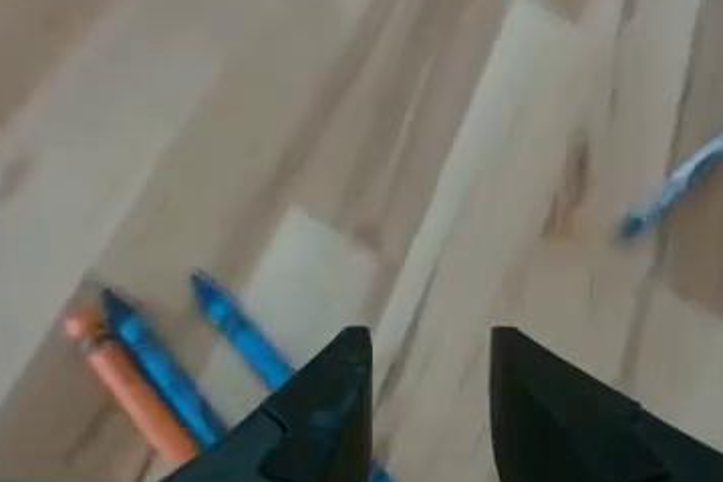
Q1. What tool-frame translation puts the tip on the orange-red crayon at (111, 362) in millimetres? A rough figure will do.
A1. 84 to the left, 37 down and 63 forward

Q2. From the jaws, how far left or right is the blue crayon at (218, 303) in millimetres? A rough figure will do.
A2. 58 to the left

Q3. how much further forward from fingertips to the blue crayon at (218, 303)
In millimetres, please. A rough figure will do.
A3. 83

